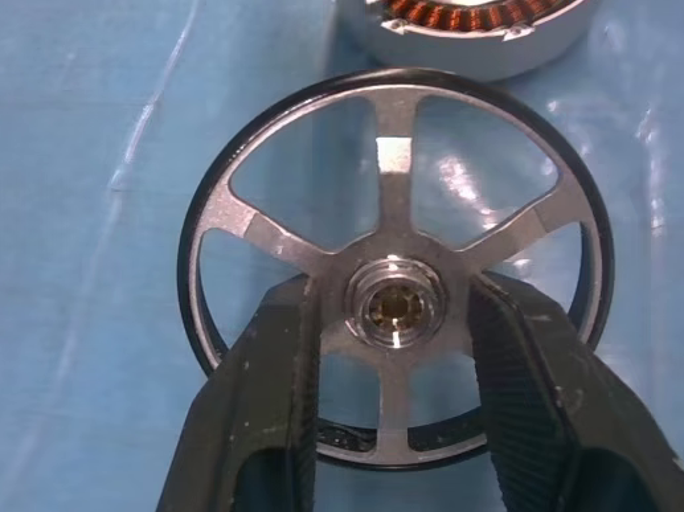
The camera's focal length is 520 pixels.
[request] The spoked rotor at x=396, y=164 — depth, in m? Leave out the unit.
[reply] 0.091
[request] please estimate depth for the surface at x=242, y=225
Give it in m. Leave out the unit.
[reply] 0.095
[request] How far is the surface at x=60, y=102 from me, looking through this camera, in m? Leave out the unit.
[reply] 0.196
